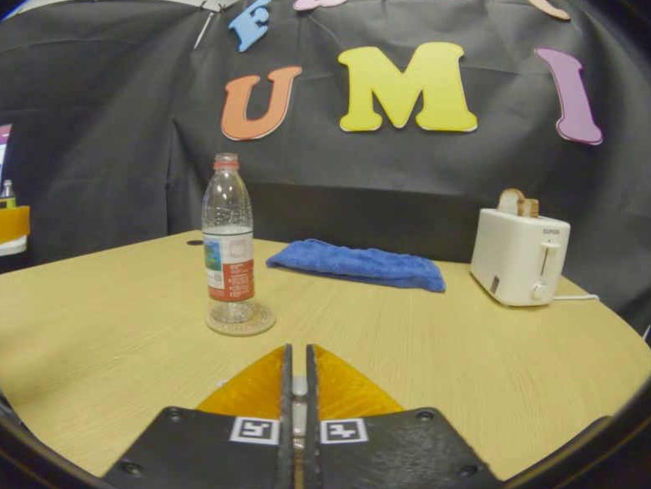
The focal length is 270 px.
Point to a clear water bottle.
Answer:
[228, 249]

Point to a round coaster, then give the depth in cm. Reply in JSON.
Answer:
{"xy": [240, 319], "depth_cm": 31.3}

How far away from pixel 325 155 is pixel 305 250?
0.307 metres

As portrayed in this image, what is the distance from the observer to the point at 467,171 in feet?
1.786

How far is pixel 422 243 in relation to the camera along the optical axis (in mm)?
645

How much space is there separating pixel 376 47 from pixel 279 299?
79.1 cm

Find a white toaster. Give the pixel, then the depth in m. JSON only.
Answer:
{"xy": [518, 258], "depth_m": 0.348}

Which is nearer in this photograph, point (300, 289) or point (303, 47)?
point (300, 289)

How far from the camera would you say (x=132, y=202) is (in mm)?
781

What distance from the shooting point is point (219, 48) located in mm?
772

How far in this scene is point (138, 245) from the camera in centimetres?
64.0

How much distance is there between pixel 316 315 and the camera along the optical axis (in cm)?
36.0

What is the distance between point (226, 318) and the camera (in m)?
0.307

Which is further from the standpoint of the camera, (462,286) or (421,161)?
(421,161)

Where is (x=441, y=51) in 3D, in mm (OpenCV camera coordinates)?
(330, -576, 476)

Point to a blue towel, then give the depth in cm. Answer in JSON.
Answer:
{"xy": [358, 265], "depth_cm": 53.4}

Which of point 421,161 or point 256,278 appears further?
point 421,161

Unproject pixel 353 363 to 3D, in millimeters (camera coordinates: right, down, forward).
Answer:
(32, 142, 253)

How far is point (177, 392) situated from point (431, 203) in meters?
0.637

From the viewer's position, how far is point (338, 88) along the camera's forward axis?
0.641m

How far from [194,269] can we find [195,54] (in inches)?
42.90
